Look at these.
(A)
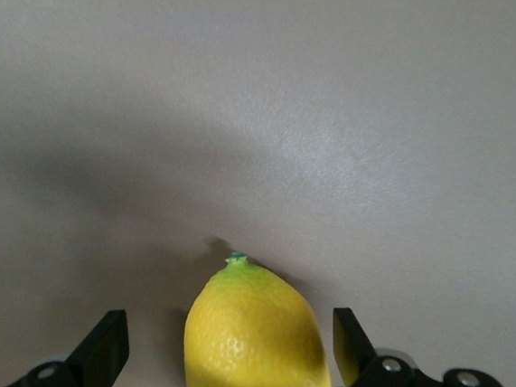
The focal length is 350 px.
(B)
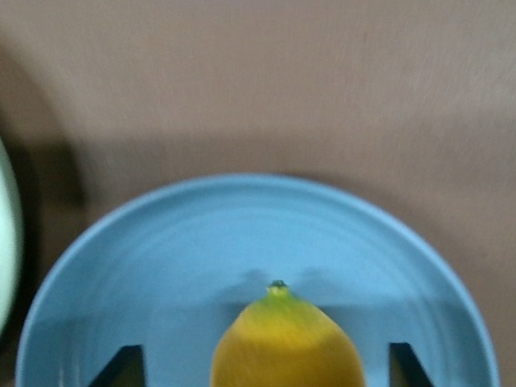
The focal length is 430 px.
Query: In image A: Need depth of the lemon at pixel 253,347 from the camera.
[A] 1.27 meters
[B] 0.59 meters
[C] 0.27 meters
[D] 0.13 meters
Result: [D]
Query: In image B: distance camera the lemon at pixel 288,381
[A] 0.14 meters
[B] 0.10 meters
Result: [A]
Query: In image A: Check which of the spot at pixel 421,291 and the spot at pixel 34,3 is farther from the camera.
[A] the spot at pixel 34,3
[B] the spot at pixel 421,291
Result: [B]
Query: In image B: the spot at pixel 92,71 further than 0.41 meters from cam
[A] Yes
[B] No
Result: [B]
